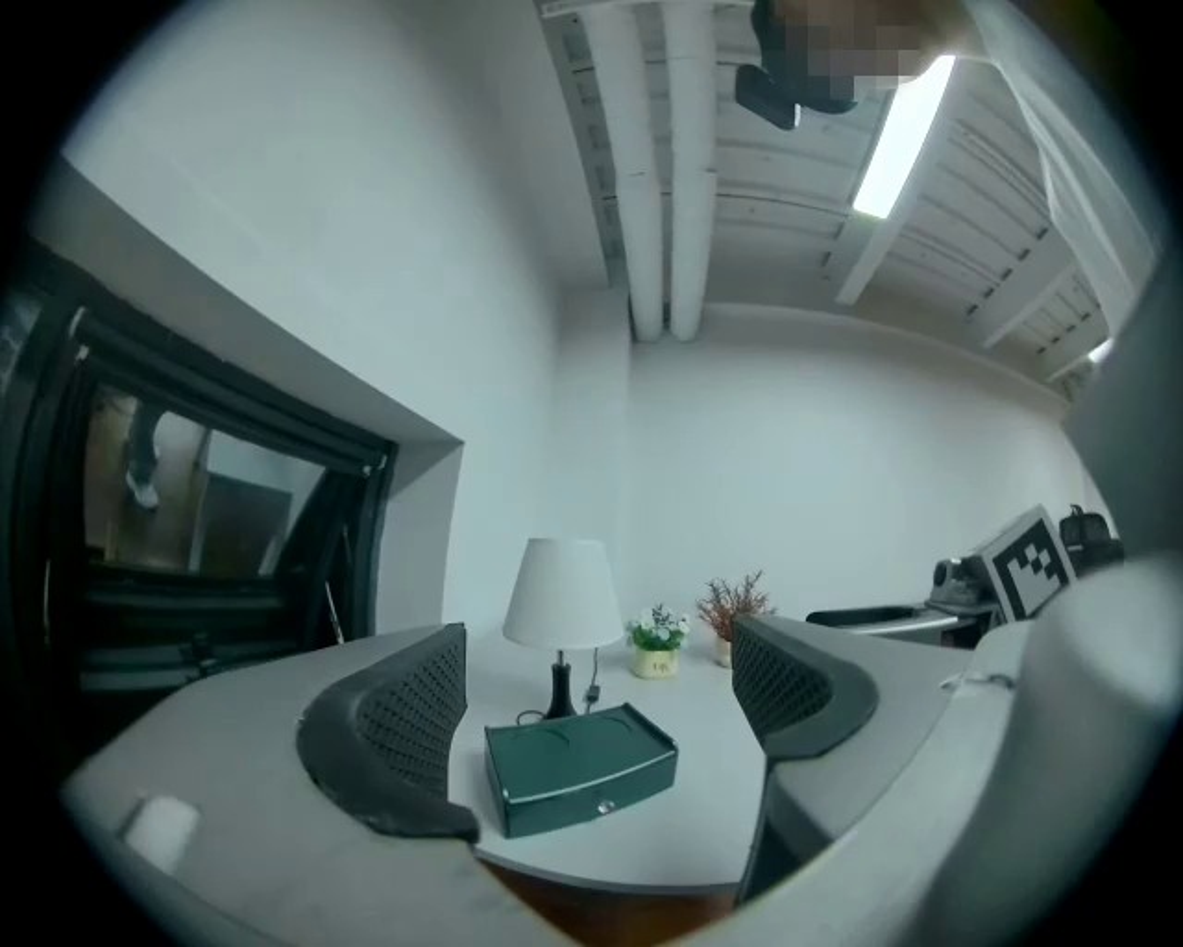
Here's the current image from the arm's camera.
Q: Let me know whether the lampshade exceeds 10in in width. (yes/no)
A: No.
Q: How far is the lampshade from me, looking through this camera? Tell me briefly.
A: 15.2in or so.
